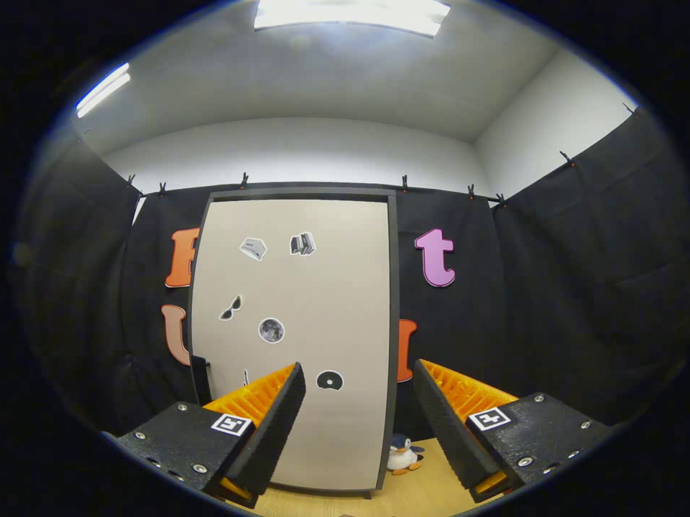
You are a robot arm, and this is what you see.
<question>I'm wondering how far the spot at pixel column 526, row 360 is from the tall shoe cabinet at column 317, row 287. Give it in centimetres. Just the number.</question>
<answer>99.2</answer>
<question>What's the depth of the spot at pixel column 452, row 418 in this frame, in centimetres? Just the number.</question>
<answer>6.9</answer>
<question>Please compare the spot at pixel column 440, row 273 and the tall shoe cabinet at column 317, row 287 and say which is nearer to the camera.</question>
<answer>tall shoe cabinet at column 317, row 287</answer>
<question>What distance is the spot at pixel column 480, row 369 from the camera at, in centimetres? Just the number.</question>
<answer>77.2</answer>
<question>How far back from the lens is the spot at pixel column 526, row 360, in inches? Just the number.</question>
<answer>26.8</answer>
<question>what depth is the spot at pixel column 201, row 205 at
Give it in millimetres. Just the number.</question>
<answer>904</answer>
